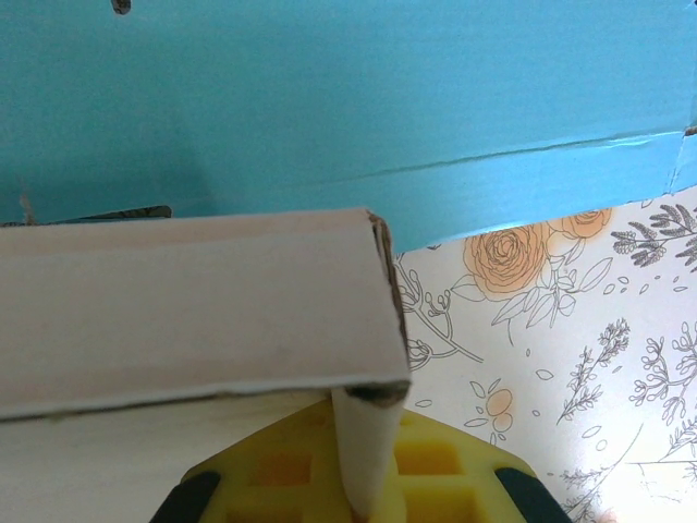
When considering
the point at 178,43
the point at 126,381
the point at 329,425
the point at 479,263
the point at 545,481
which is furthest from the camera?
the point at 545,481

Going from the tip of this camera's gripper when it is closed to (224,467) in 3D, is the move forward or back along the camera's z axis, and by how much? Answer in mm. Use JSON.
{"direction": "back", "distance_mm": 28}

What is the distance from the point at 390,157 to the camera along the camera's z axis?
124 millimetres

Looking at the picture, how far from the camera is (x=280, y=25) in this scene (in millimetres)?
106

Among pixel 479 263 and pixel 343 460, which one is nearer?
pixel 343 460

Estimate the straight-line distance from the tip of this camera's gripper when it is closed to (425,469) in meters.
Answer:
0.024

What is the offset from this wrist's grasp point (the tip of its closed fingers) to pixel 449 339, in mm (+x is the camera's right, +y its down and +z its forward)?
(36, -6, 69)

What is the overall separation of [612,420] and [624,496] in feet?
0.155

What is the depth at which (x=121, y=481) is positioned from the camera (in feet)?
0.426

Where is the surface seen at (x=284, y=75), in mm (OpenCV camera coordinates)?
(-17, -48, 109)

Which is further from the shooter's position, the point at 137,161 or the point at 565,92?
the point at 565,92

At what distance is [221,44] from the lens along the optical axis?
102 millimetres

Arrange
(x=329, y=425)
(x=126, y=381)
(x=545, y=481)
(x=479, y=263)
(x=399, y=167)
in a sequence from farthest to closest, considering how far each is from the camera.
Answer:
(x=545, y=481)
(x=479, y=263)
(x=399, y=167)
(x=329, y=425)
(x=126, y=381)

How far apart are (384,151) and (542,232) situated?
8.3 centimetres

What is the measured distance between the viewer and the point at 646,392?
8.04 inches

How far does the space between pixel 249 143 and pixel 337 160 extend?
24 millimetres

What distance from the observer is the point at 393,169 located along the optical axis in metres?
0.125

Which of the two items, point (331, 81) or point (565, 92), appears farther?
point (565, 92)

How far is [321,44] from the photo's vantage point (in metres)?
0.110

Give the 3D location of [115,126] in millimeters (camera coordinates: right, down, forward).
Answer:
(-55, -31, 99)

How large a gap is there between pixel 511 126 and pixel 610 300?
10.1 cm

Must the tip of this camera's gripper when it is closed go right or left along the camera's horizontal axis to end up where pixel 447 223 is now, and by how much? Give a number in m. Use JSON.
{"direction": "right", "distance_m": 0.030}

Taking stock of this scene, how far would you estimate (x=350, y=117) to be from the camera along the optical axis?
117mm

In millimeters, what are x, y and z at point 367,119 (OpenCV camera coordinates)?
(4, -40, 119)

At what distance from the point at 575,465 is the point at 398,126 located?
0.587 ft

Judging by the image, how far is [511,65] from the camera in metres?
0.131

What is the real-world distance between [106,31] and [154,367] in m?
0.087
